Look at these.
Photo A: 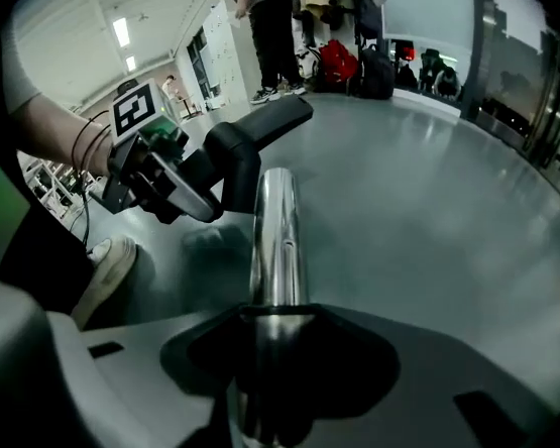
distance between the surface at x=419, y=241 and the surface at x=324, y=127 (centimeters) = 50
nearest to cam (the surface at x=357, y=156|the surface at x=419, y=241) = surface at x=419, y=241
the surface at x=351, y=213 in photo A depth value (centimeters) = 23
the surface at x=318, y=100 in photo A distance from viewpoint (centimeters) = 93
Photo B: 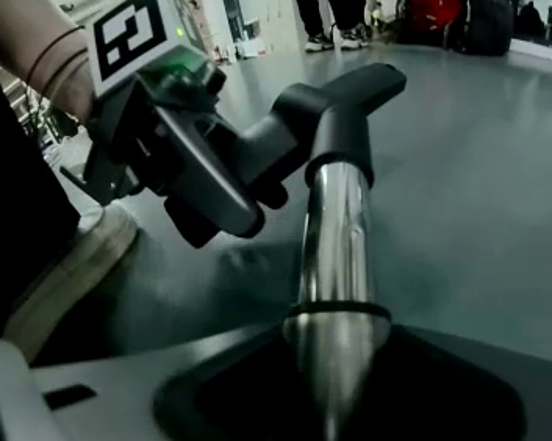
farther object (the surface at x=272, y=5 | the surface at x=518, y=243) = surface at x=272, y=5
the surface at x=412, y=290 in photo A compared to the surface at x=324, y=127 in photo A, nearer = surface at x=412, y=290 in photo A
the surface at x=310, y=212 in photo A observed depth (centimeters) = 24
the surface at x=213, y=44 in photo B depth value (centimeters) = 579
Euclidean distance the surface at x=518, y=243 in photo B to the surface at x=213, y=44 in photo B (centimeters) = 777
